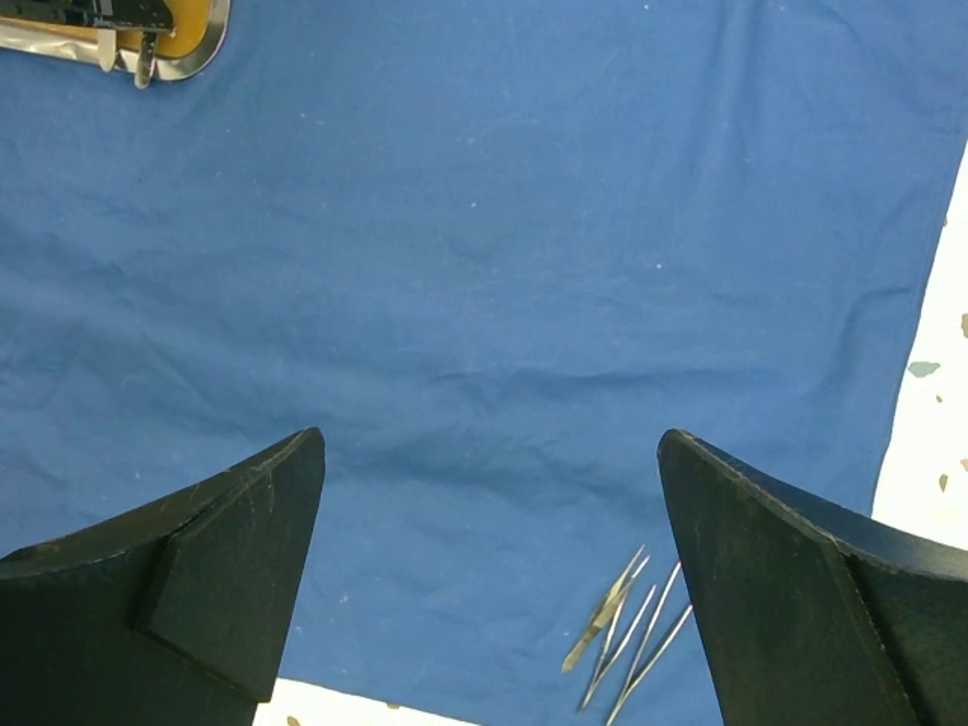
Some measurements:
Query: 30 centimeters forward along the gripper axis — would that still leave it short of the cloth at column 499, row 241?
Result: no
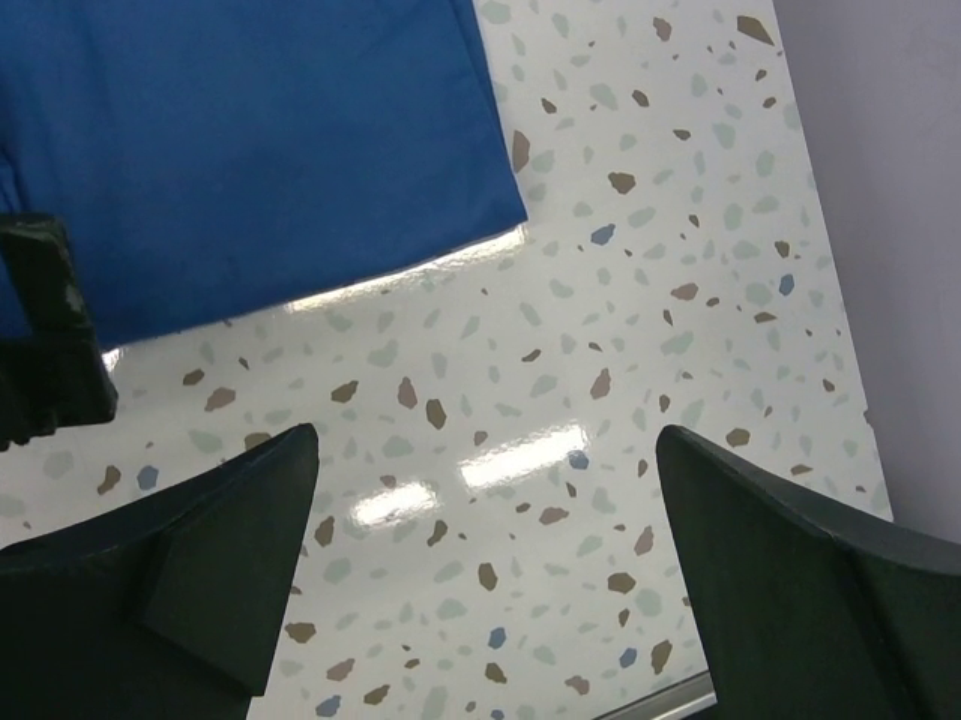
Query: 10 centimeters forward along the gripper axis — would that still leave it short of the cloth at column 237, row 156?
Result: yes
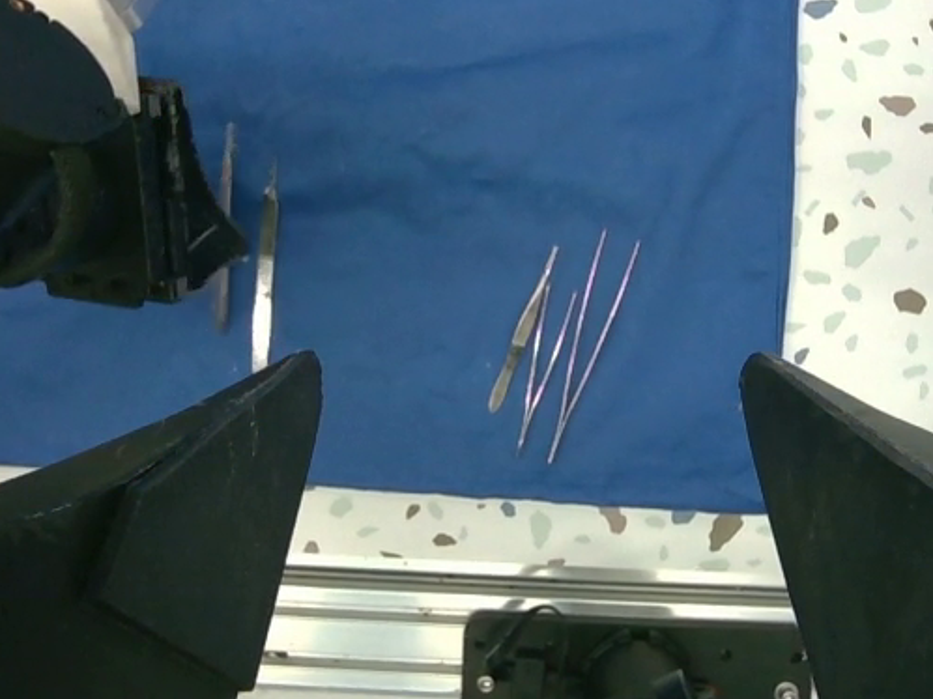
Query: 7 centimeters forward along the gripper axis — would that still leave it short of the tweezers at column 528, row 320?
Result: yes
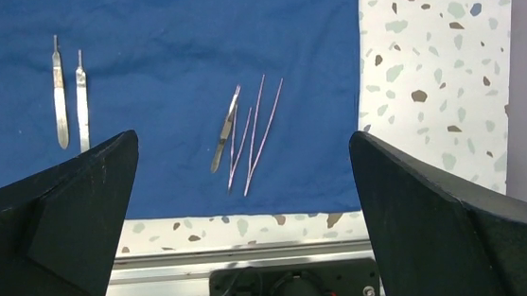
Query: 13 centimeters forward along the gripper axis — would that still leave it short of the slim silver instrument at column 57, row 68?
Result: yes
